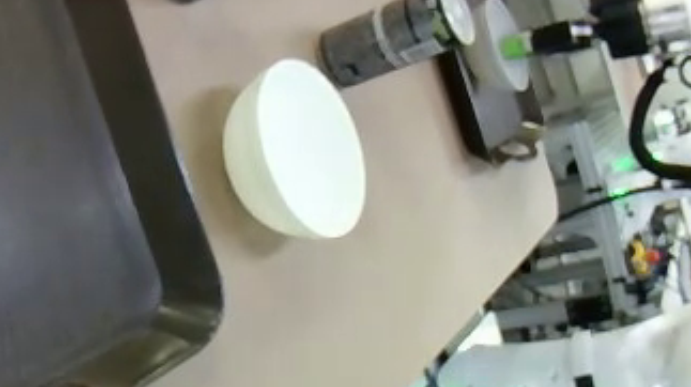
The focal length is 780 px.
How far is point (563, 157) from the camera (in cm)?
225.4
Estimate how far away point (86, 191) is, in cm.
38.2
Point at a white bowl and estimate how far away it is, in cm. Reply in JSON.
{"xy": [292, 146], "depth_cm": 45.0}
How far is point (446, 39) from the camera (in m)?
0.537
